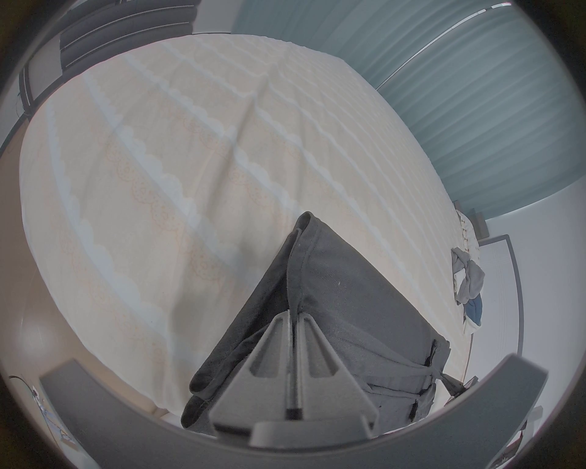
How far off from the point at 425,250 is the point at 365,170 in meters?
0.26

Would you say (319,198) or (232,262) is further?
(319,198)

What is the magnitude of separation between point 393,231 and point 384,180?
4.36 inches

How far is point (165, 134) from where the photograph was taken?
108mm

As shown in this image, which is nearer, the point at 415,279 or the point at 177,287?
the point at 177,287

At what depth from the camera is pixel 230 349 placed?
9.3 cm

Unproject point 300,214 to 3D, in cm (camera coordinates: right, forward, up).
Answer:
(0.8, 16.0, 2.1)

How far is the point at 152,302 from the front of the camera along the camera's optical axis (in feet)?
0.26

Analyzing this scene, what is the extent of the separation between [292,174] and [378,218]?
0.15 metres

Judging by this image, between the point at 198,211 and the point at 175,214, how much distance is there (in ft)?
0.06

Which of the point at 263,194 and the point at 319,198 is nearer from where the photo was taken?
the point at 263,194

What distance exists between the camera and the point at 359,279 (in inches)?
6.74

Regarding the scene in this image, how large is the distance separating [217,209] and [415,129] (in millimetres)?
1600

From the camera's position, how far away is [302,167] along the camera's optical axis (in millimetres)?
178

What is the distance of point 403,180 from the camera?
0.34 metres

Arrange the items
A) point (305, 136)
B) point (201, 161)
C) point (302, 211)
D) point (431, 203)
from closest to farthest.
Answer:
point (201, 161) → point (302, 211) → point (305, 136) → point (431, 203)

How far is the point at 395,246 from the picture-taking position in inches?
9.33

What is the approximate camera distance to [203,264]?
4.15 inches

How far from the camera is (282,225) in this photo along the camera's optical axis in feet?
0.48

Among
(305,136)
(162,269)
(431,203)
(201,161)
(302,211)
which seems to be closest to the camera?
(162,269)

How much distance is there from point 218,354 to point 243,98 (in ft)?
0.89

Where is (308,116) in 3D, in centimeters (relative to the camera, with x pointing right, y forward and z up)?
(2.6, 21.8, 19.0)

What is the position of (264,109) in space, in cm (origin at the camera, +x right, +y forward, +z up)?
(-3.7, 17.7, 16.8)
